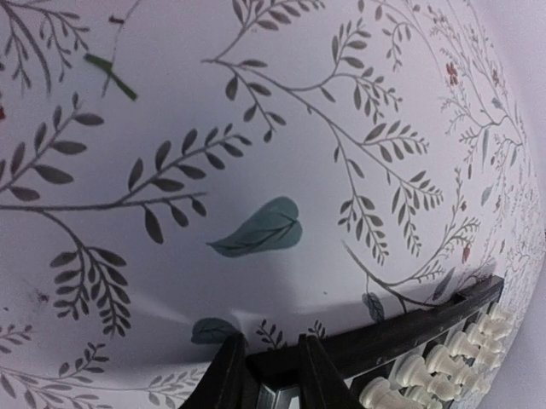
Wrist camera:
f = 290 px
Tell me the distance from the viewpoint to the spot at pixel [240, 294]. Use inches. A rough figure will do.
Around 4 in
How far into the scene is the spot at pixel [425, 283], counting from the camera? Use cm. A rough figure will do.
Around 15 cm
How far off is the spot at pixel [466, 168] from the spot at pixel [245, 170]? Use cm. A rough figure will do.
Around 15 cm
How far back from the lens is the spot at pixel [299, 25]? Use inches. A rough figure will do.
Around 3 in
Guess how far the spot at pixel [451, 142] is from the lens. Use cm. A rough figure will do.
Around 14 cm
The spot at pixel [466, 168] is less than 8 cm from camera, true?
No
